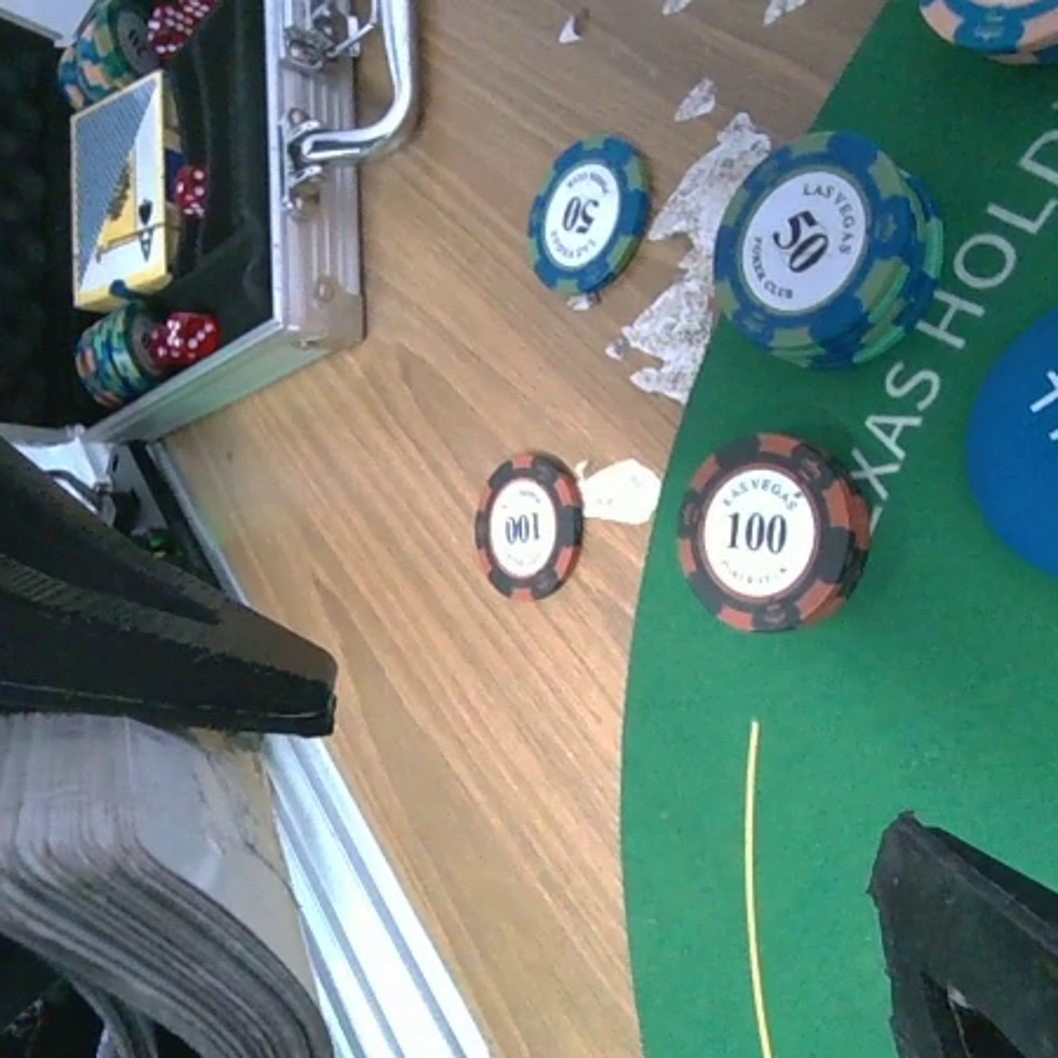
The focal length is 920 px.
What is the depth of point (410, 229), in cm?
29.6
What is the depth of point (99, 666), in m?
0.089
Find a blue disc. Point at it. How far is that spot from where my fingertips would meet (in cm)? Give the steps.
Where the fingertips would meet: pixel (497, 884), depth ~ 9.6 cm
Blue disc: pixel (591, 210), depth ~ 23.1 cm
Ahead = object depth - fingertip depth = 23.1 - 9.6 = 13.5 cm
Right of the fingertips ~ 2.4 cm
Down from the fingertips ~ -12.3 cm
Total distance = sqrt(ahead**2 + right**2 + down**2) = sqrt(13.5**2 + 2.4**2 + (-12.3)**2) = 18.4 cm
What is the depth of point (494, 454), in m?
0.265
